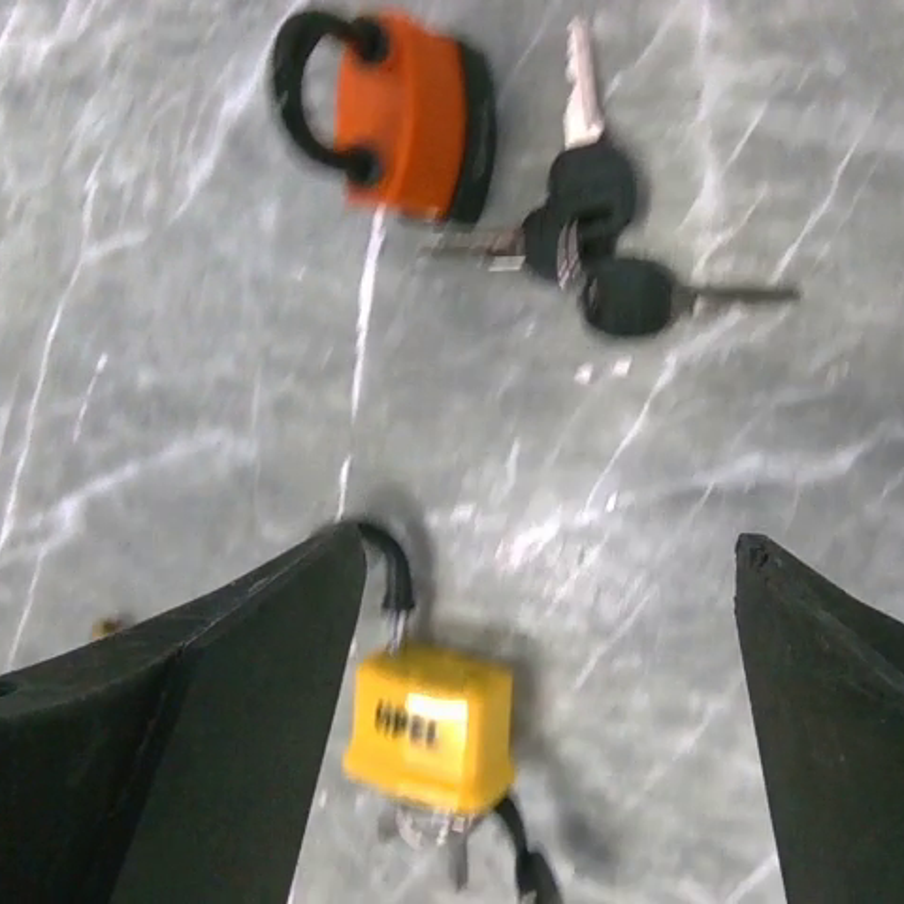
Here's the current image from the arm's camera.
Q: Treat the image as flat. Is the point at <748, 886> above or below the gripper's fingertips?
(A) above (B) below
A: (B)
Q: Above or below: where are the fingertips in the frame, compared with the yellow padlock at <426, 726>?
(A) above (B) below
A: (A)
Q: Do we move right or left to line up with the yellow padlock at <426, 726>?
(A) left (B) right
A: (A)
